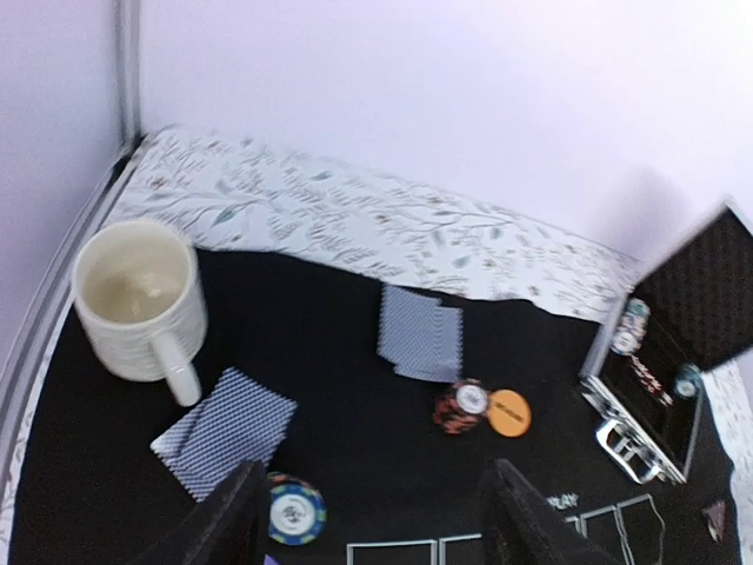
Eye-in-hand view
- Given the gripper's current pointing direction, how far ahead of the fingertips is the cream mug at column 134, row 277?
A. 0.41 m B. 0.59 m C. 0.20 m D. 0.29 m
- C
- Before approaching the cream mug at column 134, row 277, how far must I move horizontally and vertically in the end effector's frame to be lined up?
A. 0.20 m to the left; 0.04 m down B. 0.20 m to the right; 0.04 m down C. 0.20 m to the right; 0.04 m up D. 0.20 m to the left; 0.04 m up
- A
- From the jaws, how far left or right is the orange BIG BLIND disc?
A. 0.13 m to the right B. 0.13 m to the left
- A
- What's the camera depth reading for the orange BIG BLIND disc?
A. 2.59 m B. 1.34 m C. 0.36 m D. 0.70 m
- C
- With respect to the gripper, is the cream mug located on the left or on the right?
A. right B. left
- B
